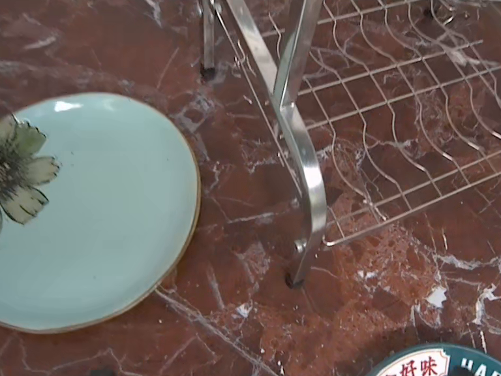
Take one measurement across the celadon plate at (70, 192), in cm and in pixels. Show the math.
Real size ≈ 19.6 cm
Edges: (32, 105), (103, 319)
Size in pixels = sqrt((103 - 32)^2 + (319 - 105)^2) = 225 px
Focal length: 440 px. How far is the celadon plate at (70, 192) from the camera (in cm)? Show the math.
Distance from the camera = focal length * real size / size in pixels = 440 * 19.6 / 225 = 38.3 cm
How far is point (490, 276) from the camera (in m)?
0.41
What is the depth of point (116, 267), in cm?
35.4
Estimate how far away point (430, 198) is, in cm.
44.7
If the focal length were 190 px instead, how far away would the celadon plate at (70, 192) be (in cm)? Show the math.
Distance from the camera = focal length * real size / size in pixels = 190 * 19.6 / 225 = 16.6 cm
